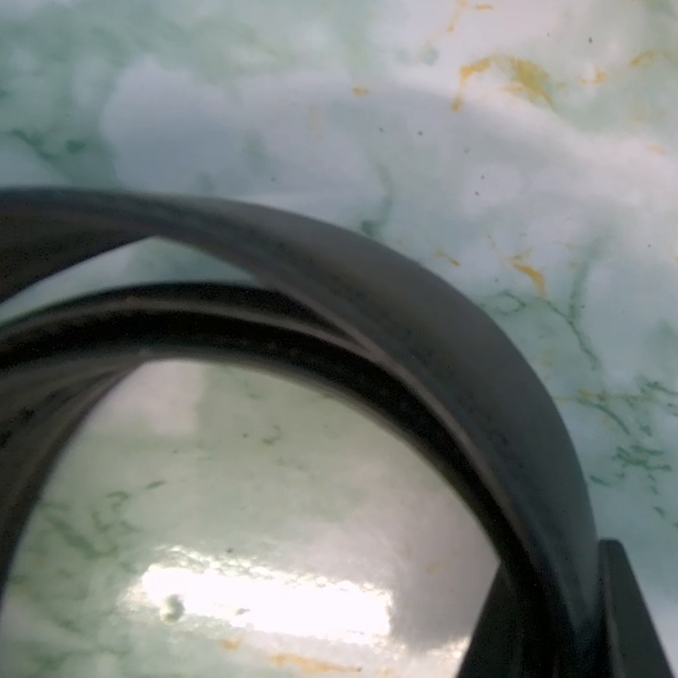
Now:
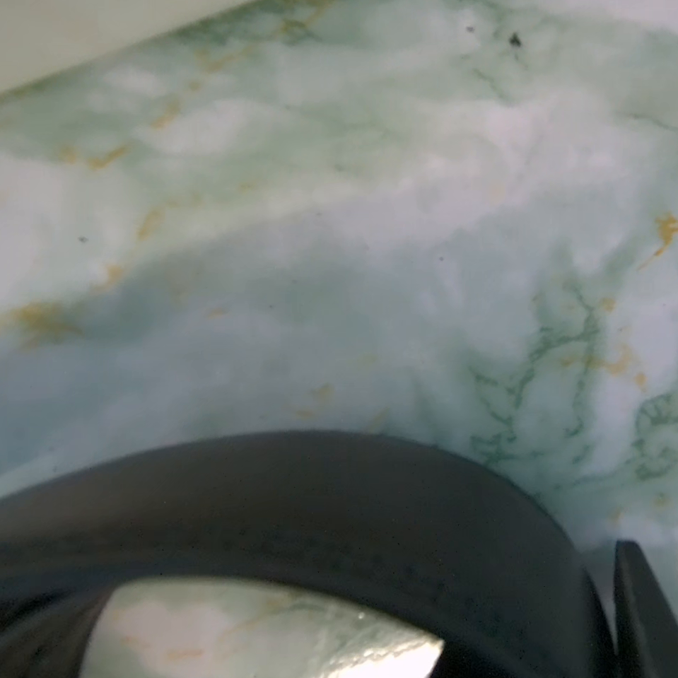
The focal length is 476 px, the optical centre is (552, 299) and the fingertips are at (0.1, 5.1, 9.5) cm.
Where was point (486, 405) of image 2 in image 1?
out of view
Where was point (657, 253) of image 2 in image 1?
out of view
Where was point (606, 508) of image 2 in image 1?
out of view
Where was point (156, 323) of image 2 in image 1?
[610, 131]
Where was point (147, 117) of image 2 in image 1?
out of view
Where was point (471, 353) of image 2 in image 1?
out of view
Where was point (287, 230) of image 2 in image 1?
out of view
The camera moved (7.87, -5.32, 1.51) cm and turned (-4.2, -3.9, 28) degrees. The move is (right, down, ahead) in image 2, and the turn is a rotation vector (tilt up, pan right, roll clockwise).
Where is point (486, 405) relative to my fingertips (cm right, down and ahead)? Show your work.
Match in image 1: out of view, so can't triangulate
Estimated depth ≈ 9.7 cm
Right of the camera ≈ -1.4 cm
Down from the camera ≈ 2.0 cm
From the fingertips = (right, down, depth) - fingertips = (-1.4, 2.0, 9.7) - (0.1, 5.1, 9.5) = (-1.5, -3.1, 0.2) cm
Would closing now pinch that exact spot? no
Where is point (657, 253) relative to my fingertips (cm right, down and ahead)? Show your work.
Match in image 1: out of view, so can't triangulate
Estimated depth ≈ 9.8 cm
Right of the camera = (x - centre x) × depth / focal length = (657 - 552) × 9.8 / 476 = 2.2 cm
Down from the camera = (y - centre y) × depth / focal length = (253 - 299) × 9.8 / 476 = -0.9 cm
From the fingertips = (right, down, depth) - fingertips = (2.2, -0.9, 9.8) - (0.1, 5.1, 9.5) = (2.1, -6.0, 0.3) cm
Would closing now pinch that exact spot? no
